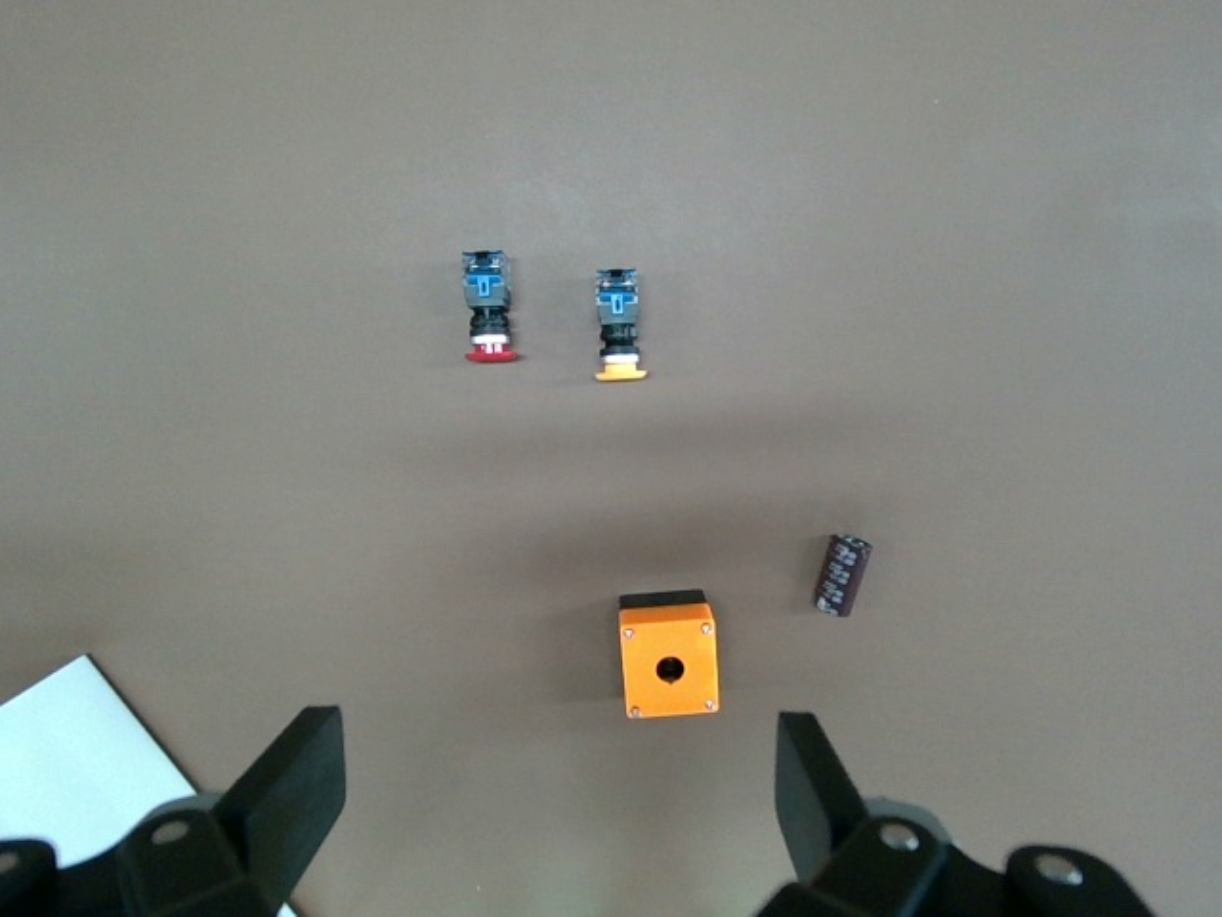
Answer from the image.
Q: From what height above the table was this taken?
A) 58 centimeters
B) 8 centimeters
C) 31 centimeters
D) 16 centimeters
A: A
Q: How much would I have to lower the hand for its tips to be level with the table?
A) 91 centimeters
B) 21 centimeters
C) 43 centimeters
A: C
